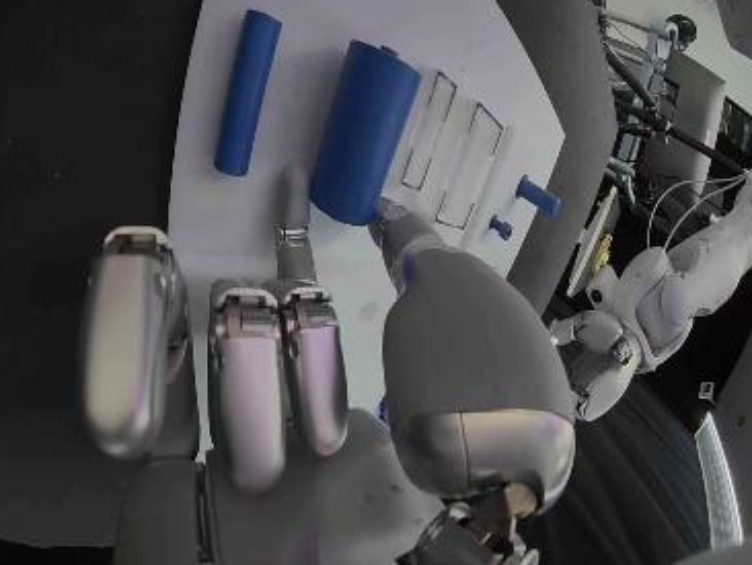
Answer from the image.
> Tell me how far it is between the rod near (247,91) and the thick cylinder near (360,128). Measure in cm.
5 centimetres
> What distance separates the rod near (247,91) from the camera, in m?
0.09 metres
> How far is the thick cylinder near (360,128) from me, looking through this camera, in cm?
11 centimetres
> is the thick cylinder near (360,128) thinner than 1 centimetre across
no
